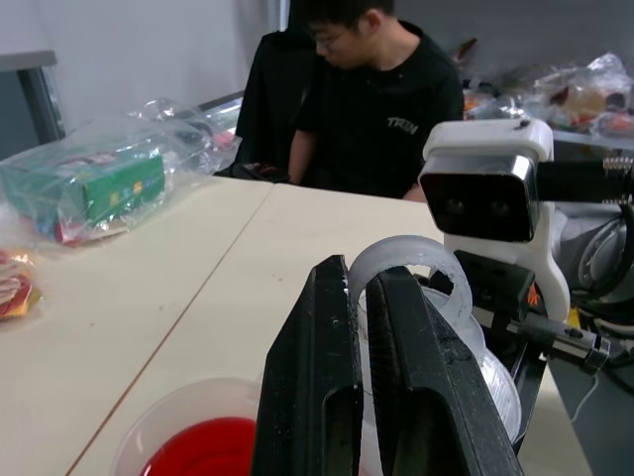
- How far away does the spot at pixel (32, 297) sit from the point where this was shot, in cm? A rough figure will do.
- 40 cm
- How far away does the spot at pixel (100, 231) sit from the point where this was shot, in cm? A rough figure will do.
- 51 cm
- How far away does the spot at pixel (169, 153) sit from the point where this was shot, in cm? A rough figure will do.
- 61 cm
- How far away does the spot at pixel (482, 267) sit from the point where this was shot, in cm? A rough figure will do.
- 17 cm
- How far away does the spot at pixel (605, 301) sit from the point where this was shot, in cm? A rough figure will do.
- 26 cm
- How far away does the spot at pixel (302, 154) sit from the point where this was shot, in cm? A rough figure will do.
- 119 cm
